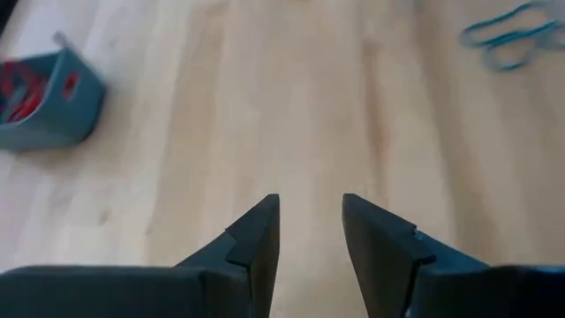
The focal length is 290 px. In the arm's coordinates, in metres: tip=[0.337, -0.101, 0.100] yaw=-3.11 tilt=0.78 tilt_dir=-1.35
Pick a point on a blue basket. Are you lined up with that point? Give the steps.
Blue basket: at (59, 124)
Where the gripper would land if it went straight down: (326, 247)
Error right in the image ≈ -0.236 m
Error up in the image ≈ 0.109 m
Image right, in the arm's axes = (cos(yaw), sin(yaw)) = (cos(-3.11), sin(-3.11)) = (-1.000, -0.032)
Image up, in the arm's axes = (-sin(yaw), cos(yaw)) = (0.032, -1.000)
Move = error right × image right + error up × image up = -0.236 × (-1.000, -0.032) + 0.109 × (0.032, -1.000) = (0.239, -0.101) m
Goal = tip + move = (0.337, -0.101) + (0.239, -0.101) = (0.576, -0.202) m
Distance to move = √(0.239² + (-0.101)²) = 0.259 m
Lined up (within 0.02 m)? 0.259 ≥ 0.02, so no
